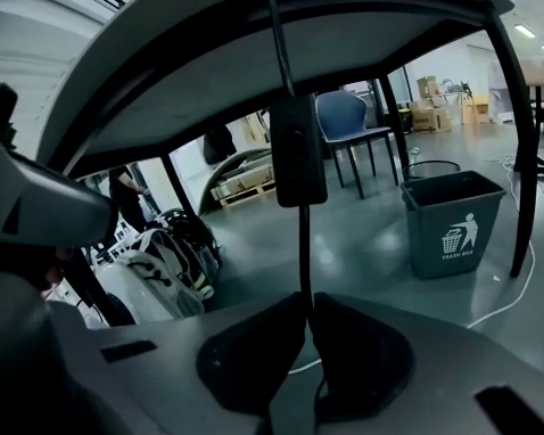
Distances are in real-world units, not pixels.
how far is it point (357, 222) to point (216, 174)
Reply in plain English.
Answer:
The distance is about 78.4 inches.
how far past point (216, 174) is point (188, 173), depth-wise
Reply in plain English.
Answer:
Approximately 31.3 inches.
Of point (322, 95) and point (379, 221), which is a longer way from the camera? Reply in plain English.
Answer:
Point (322, 95) lies farther out.
